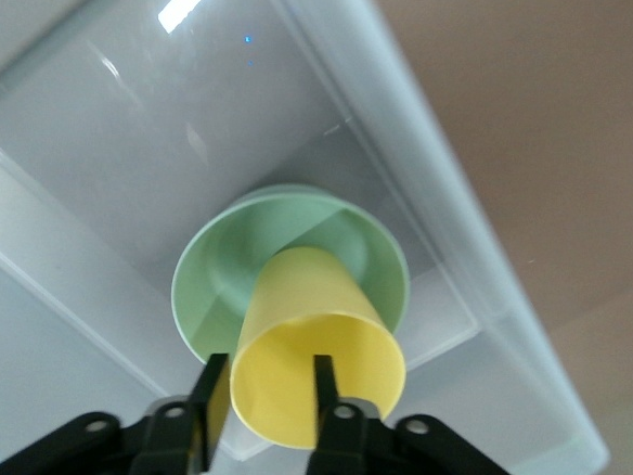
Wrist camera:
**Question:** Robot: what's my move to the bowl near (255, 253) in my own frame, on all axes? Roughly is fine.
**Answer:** left 1 inch, up 1 inch, forward 4 inches

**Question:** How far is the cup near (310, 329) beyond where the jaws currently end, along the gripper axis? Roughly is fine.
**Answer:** 3 inches

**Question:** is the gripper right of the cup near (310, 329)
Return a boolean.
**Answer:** false

